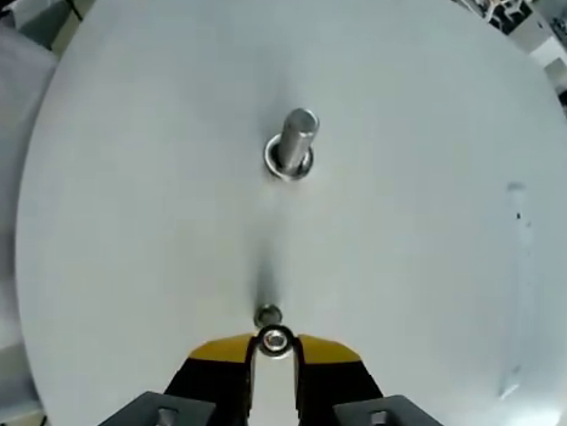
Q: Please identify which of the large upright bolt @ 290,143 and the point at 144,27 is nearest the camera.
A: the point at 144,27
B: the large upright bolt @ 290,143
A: B: the large upright bolt @ 290,143
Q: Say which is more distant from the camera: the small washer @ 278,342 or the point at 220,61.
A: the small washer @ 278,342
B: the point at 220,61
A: B: the point at 220,61
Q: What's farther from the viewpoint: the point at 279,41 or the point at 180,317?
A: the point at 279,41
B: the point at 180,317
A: A: the point at 279,41
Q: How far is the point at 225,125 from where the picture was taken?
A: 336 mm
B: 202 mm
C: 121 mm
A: B: 202 mm
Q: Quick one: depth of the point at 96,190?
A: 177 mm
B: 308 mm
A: A: 177 mm
